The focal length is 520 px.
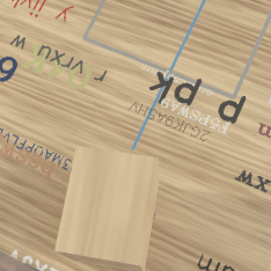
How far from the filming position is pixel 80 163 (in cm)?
25.1

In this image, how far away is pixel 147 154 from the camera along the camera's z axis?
0.312 metres

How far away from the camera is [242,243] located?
0.293 meters

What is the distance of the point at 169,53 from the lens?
332 millimetres

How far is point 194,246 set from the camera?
0.294 meters

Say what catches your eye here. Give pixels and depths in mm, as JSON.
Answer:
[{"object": "block", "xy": [109, 209], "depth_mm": 243}]
